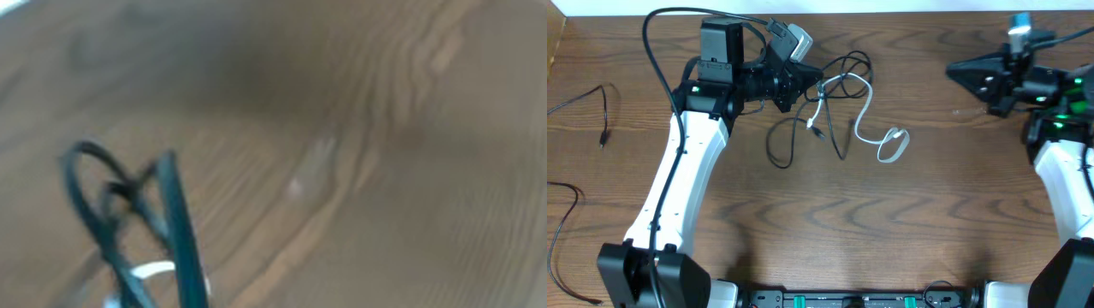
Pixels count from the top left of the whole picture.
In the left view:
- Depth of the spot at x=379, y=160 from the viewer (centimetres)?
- 58.1 centimetres
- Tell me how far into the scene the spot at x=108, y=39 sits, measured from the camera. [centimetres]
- 57.9 centimetres
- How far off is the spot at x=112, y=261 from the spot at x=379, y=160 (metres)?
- 0.275 metres
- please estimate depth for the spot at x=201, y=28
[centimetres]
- 63.4 centimetres
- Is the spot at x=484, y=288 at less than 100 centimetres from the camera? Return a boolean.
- True
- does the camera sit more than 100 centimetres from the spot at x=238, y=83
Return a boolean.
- False
